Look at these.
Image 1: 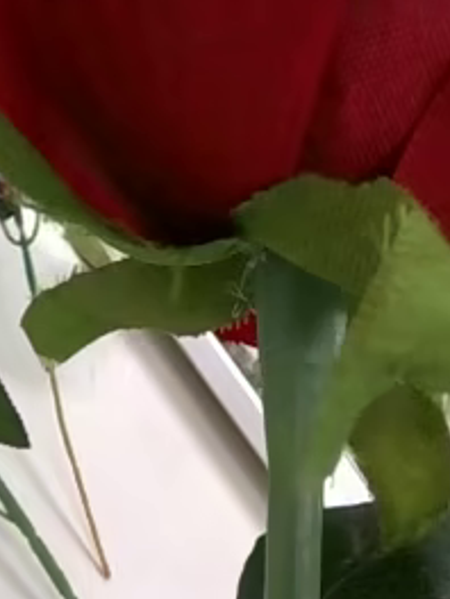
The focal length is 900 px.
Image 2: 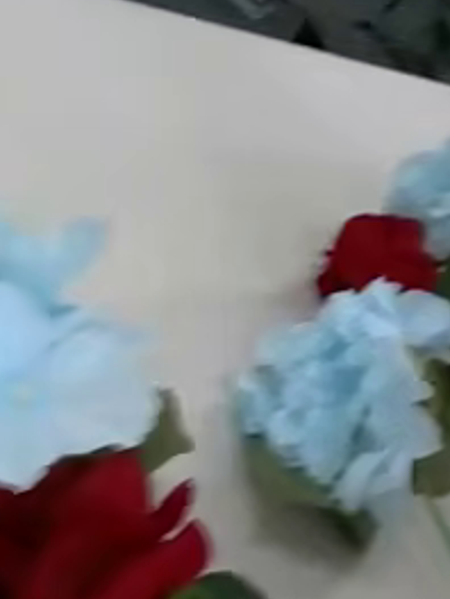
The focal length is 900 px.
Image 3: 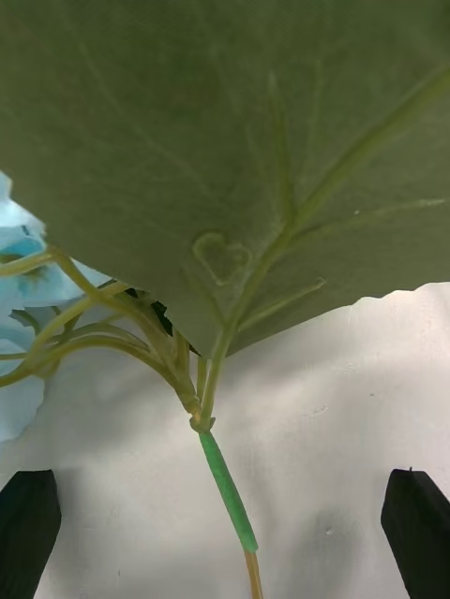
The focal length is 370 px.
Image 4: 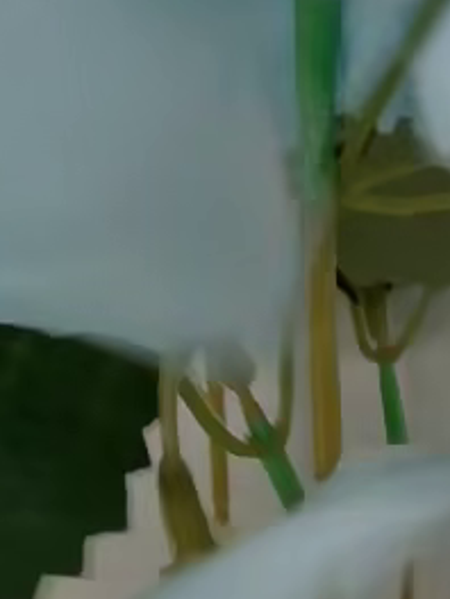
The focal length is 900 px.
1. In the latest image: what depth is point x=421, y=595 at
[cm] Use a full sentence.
The distance from the camera to point x=421, y=595 comes out to 17 cm.
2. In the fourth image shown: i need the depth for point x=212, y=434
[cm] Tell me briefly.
The scene depth at point x=212, y=434 is 19 cm.
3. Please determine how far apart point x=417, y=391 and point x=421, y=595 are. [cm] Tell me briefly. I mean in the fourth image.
As the crow flies, point x=417, y=391 to point x=421, y=595 is 4 cm.
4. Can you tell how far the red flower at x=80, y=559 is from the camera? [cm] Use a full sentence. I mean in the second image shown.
From where the picture was taken, the red flower at x=80, y=559 is about 27 cm away.
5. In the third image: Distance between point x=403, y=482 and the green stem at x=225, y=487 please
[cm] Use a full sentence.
The green stem at x=225, y=487 lies at a distance from point x=403, y=482 of about 5 cm.
